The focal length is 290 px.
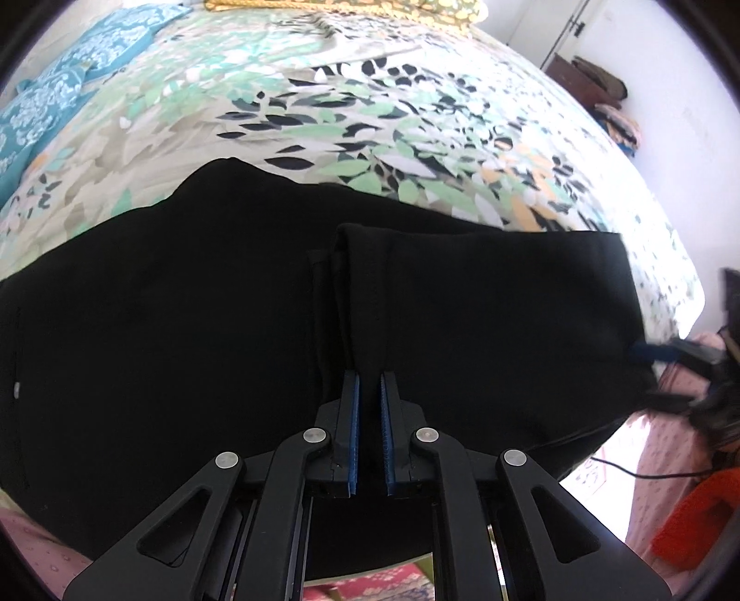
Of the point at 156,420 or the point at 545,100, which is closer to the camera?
the point at 156,420

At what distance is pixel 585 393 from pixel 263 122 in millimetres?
396

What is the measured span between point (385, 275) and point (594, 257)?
227 mm

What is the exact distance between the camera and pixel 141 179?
0.186 metres

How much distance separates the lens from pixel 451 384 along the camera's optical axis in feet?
0.488

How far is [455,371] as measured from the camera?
0.152 metres

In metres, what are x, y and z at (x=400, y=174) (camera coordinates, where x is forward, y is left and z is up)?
(0.235, -0.030, 0.118)

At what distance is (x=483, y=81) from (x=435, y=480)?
2.186 feet

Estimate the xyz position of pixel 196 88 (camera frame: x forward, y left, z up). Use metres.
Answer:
(0.260, 0.240, 0.307)

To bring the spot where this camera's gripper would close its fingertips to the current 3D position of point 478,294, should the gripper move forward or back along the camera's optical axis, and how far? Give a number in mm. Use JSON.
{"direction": "forward", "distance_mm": 43}

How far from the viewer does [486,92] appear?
395 millimetres

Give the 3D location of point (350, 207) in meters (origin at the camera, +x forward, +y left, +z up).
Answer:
(0.183, 0.011, 0.066)

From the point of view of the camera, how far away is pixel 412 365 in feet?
0.486

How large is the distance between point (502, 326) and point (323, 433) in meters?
0.139

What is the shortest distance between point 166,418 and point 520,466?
15.4cm

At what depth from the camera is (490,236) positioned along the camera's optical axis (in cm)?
19.2

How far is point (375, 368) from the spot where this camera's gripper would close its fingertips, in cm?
0.8

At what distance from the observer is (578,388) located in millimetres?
169

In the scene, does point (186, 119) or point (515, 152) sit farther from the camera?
point (515, 152)

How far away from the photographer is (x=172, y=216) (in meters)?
0.153

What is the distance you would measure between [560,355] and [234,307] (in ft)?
0.720

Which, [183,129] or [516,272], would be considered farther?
[183,129]

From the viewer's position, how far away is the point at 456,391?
5.82 inches

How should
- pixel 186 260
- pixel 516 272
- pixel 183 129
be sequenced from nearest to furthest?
pixel 186 260
pixel 516 272
pixel 183 129

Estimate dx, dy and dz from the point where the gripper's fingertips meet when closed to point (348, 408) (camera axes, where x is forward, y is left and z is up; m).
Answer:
(-0.036, 0.006, -0.001)

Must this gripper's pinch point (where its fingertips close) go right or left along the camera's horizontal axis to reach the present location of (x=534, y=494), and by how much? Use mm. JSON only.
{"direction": "right", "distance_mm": 44}

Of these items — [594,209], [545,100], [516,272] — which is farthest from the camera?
[545,100]
